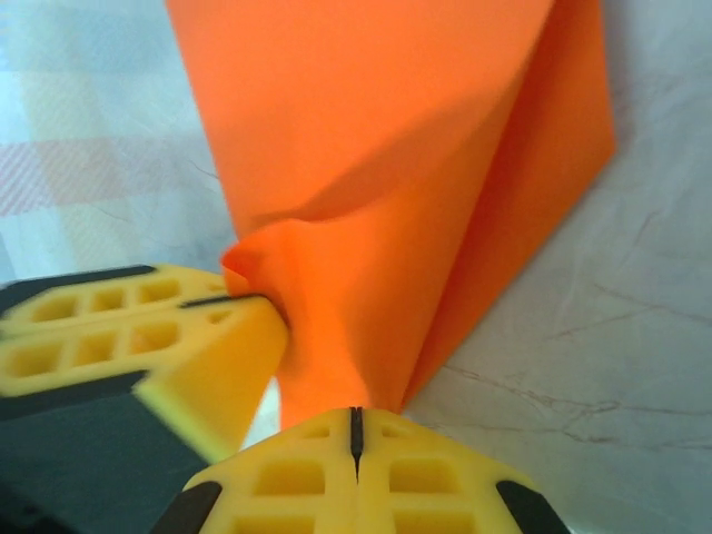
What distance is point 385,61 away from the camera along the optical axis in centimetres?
7.5

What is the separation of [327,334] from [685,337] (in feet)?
0.219

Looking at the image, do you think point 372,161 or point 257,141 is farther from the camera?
point 257,141

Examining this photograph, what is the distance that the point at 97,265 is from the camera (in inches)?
9.58

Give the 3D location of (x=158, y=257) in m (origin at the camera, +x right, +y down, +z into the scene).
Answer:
(-0.078, -0.004, 0.176)

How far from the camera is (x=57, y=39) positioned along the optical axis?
189mm

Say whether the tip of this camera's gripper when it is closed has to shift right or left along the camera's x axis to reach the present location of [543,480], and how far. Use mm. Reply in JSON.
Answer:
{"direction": "right", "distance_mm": 33}

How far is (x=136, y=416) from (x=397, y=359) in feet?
0.175

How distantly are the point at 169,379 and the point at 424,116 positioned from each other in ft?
0.229

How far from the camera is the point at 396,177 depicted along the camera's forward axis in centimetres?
8.1

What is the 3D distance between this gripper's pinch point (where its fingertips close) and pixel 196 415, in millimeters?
35

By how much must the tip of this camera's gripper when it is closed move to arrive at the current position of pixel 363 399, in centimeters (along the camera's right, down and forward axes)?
(0.1, -0.5, 0.7)

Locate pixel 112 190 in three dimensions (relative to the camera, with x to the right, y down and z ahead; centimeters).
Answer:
(-10.5, -3.4, 19.2)

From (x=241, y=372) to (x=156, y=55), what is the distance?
0.328ft

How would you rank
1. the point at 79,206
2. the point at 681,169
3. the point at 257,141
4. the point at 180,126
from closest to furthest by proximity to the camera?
the point at 681,169 < the point at 257,141 < the point at 180,126 < the point at 79,206

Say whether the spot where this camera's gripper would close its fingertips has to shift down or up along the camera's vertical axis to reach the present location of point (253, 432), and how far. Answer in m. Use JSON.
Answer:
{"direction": "down", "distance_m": 0.023}

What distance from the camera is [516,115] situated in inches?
2.44

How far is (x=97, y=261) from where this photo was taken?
0.241 m

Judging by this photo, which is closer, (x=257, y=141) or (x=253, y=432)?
(x=257, y=141)

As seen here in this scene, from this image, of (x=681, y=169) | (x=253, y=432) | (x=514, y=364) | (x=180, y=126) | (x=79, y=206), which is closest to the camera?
(x=681, y=169)

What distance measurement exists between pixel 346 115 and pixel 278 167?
0.085 ft

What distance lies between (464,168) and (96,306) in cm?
9.5

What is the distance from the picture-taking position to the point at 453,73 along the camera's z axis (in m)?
0.067

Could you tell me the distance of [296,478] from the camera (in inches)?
2.75

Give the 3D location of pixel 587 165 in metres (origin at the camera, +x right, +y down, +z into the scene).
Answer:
(0.032, -0.014, 0.058)

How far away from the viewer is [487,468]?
0.212 ft

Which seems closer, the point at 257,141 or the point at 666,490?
the point at 666,490
